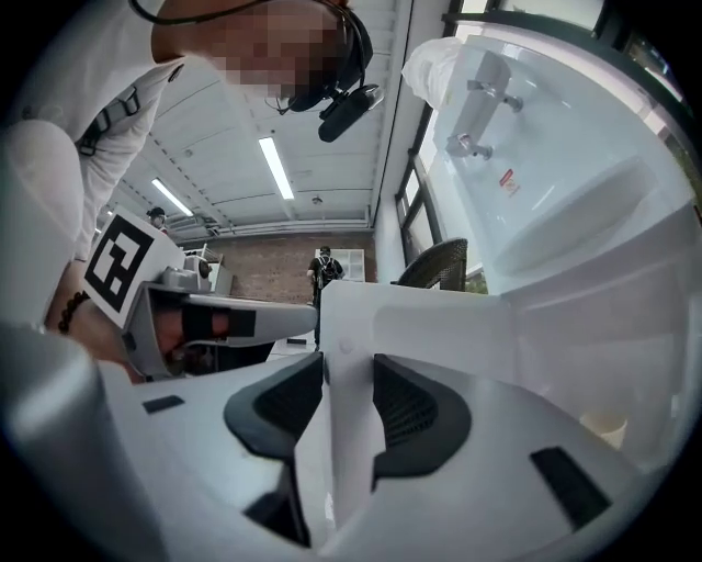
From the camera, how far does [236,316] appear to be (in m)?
0.099

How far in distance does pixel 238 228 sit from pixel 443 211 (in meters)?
4.240

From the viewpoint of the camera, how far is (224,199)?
2.961 metres

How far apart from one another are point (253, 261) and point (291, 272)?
104.4 cm

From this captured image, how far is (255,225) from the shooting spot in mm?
3522

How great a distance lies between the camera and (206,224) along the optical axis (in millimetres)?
3427

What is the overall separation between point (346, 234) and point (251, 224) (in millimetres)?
2494

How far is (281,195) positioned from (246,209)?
4.138 feet

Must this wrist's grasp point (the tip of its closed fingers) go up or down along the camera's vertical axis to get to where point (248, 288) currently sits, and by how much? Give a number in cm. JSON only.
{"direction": "down", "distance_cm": 27.1}

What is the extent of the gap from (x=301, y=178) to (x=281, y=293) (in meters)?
2.358

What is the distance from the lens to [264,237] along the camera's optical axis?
12.571 feet

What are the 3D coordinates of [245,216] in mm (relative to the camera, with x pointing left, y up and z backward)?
(2634, 1428, -3601)

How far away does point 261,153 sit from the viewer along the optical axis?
1978mm

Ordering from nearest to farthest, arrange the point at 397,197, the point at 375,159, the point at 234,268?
the point at 375,159 < the point at 397,197 < the point at 234,268

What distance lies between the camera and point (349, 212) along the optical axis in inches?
145.35

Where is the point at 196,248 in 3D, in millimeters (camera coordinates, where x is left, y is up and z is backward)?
(4455, 737, -3742)

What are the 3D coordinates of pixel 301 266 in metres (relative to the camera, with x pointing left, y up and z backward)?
(1.109, 0.177, -3.593)

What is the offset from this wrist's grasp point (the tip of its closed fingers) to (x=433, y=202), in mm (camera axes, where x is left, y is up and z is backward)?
(-893, 819, -1479)

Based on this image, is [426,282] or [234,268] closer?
[426,282]

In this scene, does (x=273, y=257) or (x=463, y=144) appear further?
(x=273, y=257)

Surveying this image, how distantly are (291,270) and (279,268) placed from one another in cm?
30.5

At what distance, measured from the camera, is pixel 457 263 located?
0.524 meters

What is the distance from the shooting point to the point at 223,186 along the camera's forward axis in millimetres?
2617

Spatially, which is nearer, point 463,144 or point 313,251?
point 463,144

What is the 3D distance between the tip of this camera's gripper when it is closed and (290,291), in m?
3.585

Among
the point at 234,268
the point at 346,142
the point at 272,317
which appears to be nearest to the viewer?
the point at 272,317

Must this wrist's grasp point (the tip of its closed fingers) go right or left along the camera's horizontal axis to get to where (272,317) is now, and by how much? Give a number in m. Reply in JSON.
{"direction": "left", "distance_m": 0.051}
